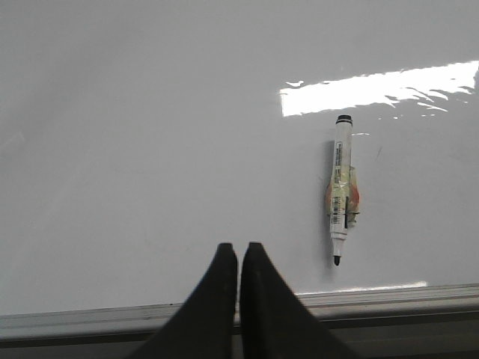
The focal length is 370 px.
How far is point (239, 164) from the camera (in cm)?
36.5
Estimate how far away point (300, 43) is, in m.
0.41
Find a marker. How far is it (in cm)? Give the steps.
Position in the image: (341, 164)
Endpoints: (337, 265), (342, 115)
Size in pixels = √((342 − 337)² + (265 − 115)²) = 150 px
Physical size ≈ 13.5 cm
Depth = focal length × physical size ÷ size in pixels = 370 × 13.5 ÷ 150 = 33.3 cm
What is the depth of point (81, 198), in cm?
36.1
